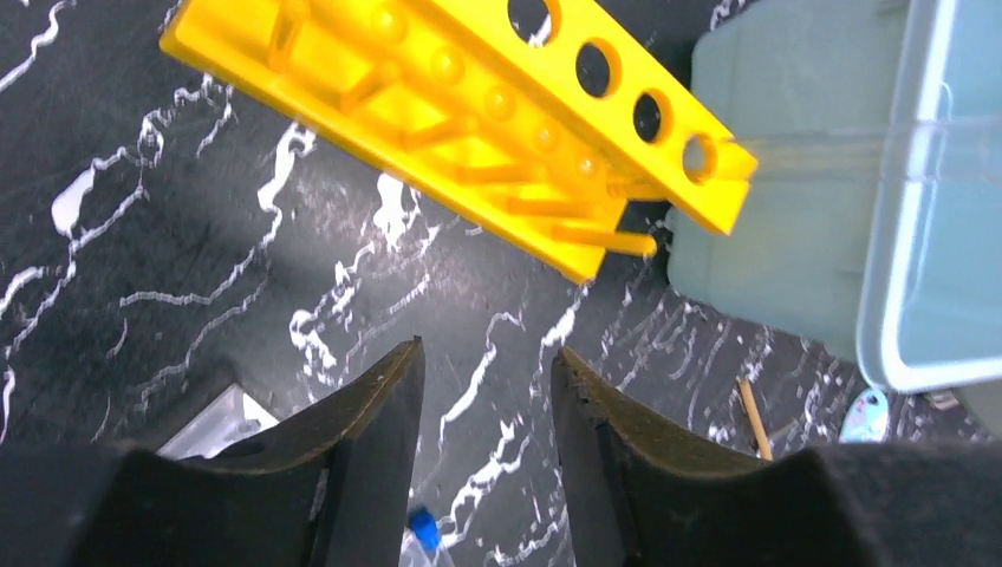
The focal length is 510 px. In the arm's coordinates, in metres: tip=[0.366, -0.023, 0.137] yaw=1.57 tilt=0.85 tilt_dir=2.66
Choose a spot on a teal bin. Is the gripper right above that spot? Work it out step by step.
Teal bin: at (780, 225)
Where the gripper would land: (372, 292)
Offset right in the image ≈ 0.184 m
Offset up in the image ≈ 0.034 m
Image right, in the arm's axes = (cos(yaw), sin(yaw)) = (cos(1.57), sin(1.57)) = (0.001, 1.000)
Image up, in the arm's axes = (-sin(yaw), cos(yaw)) = (-1.000, 0.001)
Move = offset right × image right + offset up × image up = 0.184 × (0.001, 1.000) + 0.034 × (-1.000, 0.001) = (-0.034, 0.184) m
Target = tip + move = (0.366, -0.023) + (-0.034, 0.184) = (0.332, 0.161) m
Distance to move = √((-0.034)² + 0.184²) = 0.187 m
Lined up (within 0.02 m)? 0.187 ≥ 0.02, so no
